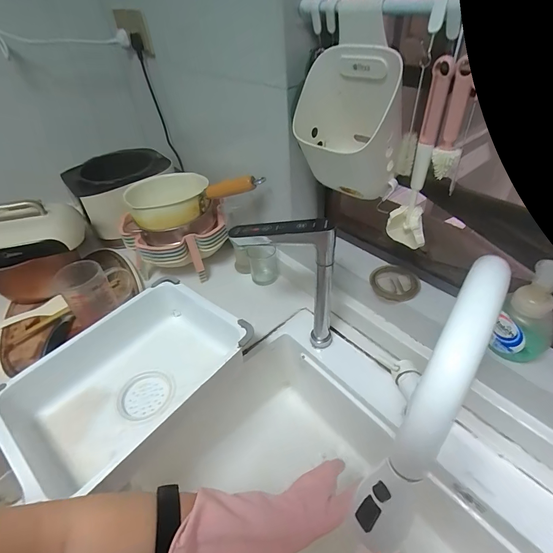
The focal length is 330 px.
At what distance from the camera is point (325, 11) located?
45.3 cm

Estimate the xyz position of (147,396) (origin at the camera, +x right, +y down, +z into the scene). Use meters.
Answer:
(-0.232, 0.215, 0.600)

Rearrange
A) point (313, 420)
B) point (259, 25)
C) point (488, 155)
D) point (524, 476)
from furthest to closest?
point (488, 155) → point (313, 420) → point (259, 25) → point (524, 476)

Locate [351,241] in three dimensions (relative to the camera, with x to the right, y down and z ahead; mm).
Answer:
(148, -69, 661)

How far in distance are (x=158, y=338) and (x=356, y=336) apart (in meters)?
0.41

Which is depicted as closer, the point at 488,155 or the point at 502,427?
the point at 502,427

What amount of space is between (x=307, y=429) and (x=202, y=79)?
0.79 m

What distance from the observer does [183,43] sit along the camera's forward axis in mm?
530

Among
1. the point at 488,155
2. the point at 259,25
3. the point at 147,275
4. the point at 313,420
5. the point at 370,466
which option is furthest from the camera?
the point at 488,155

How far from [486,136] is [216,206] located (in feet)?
3.24

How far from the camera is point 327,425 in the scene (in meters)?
0.73

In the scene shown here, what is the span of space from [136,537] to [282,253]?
1.913 ft

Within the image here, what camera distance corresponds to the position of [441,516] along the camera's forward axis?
61.4cm

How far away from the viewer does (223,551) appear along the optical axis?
31.2 centimetres

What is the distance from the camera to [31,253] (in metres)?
0.66

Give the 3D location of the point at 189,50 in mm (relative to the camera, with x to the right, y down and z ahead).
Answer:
(-148, -383, 567)

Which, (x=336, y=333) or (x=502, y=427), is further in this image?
(x=336, y=333)

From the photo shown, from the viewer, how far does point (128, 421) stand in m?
0.56

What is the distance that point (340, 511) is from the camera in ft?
1.24

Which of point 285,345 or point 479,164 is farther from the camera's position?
point 479,164

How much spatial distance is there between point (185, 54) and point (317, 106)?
0.860 ft

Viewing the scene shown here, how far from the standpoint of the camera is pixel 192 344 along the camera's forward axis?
0.69m

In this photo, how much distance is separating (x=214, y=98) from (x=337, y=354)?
65.9 cm
